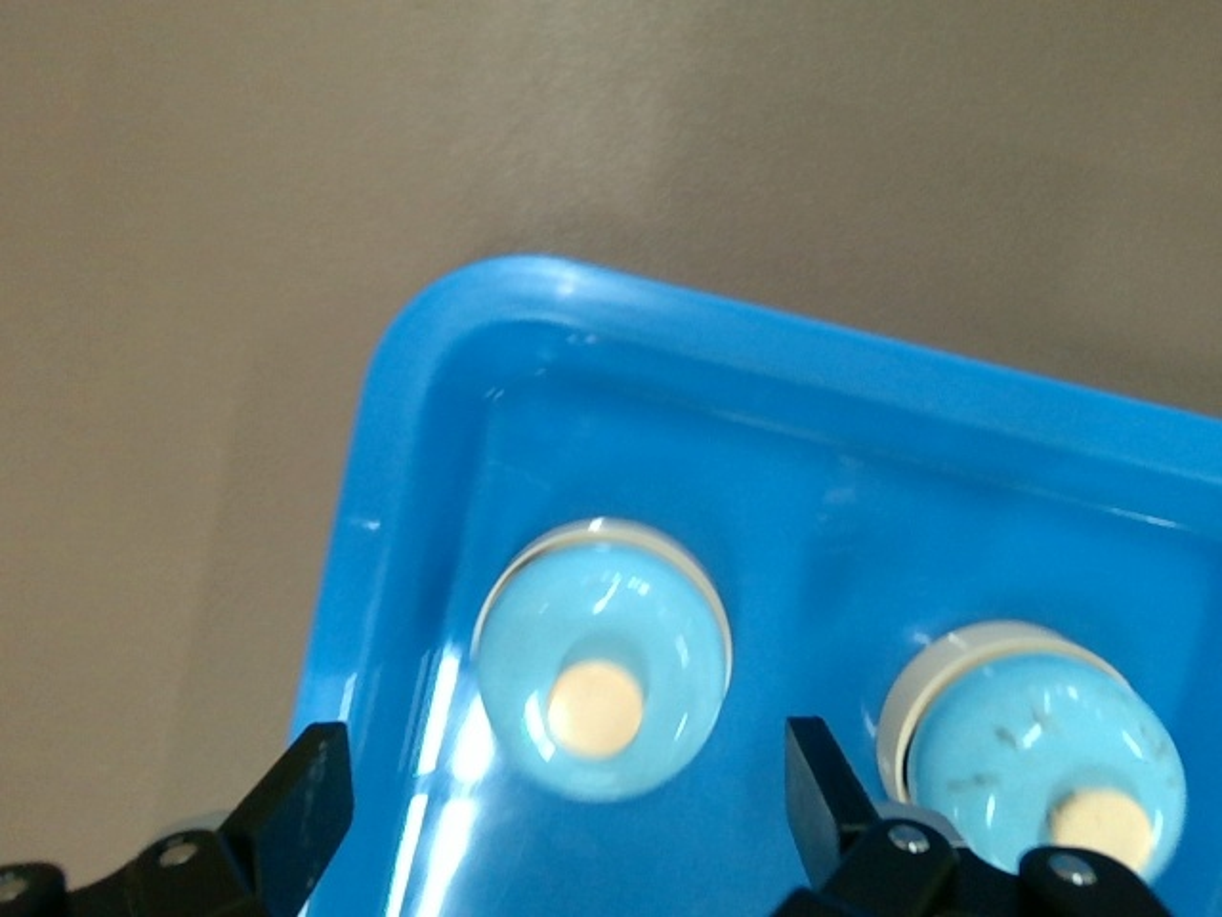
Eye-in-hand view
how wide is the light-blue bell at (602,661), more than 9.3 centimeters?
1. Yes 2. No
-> 2. No
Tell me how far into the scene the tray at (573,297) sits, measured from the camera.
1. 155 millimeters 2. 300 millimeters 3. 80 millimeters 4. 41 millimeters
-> 1. 155 millimeters
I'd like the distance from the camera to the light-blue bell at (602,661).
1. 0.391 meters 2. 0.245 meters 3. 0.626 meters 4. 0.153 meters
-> 4. 0.153 meters
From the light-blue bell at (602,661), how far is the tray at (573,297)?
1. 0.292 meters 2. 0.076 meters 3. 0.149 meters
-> 2. 0.076 meters
